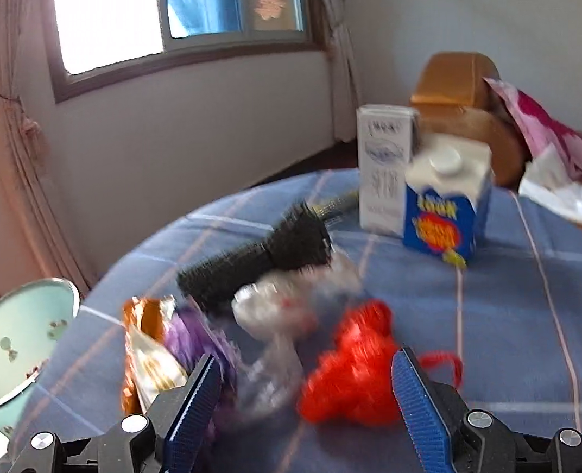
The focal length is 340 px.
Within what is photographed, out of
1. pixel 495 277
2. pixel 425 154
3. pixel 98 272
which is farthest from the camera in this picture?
pixel 98 272

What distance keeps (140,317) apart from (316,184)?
30.5cm

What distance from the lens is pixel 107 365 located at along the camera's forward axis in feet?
0.72

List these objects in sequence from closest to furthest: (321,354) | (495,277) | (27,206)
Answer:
1. (321,354)
2. (495,277)
3. (27,206)

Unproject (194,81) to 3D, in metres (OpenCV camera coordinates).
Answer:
(-0.469, -0.762, 1.461)

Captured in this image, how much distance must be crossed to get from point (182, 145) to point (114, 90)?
0.44 meters

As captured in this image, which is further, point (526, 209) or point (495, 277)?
point (526, 209)

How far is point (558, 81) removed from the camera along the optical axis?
156.6cm

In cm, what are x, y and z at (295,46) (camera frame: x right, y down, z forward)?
(1.6, -124.9, 195.2)

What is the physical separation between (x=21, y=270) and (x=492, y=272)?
1.37 meters

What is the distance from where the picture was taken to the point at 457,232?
0.28 meters

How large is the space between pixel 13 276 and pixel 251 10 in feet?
6.03

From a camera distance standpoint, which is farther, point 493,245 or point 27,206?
point 27,206

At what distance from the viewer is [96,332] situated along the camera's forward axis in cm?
25.3

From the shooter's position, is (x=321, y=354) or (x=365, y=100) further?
(x=365, y=100)

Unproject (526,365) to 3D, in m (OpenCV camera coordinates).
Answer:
(0.166, 0.086, 0.179)

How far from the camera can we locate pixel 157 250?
364 millimetres

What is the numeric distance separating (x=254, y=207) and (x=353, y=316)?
25.1cm

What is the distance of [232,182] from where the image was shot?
1.84 metres

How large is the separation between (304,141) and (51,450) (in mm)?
2342

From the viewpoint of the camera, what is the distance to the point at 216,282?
0.25 meters

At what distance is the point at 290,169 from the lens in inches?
86.87

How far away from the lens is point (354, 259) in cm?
31.8
